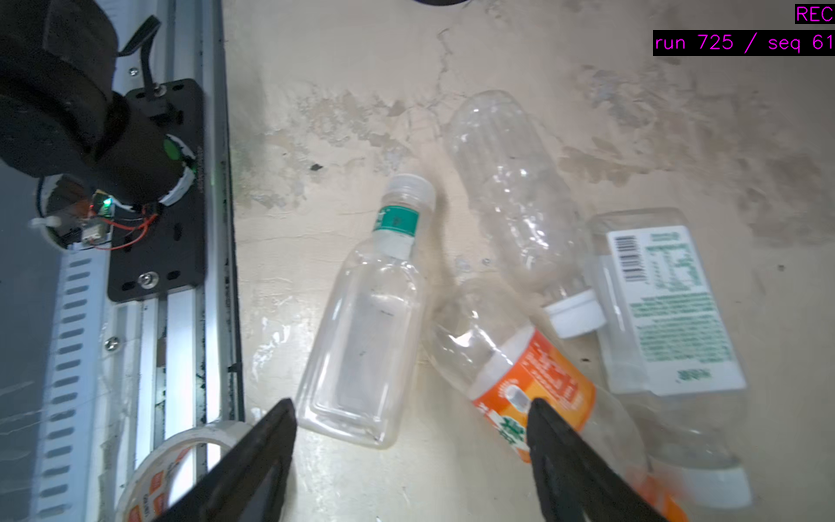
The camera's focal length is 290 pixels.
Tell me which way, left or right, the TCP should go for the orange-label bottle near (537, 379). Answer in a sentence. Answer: It's right for the orange-label bottle near (537, 379).
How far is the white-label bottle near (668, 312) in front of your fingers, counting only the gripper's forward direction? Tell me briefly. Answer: 8.0 cm.
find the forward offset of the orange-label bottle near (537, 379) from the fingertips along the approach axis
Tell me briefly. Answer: Roughly 4.6 cm ahead of the tips.
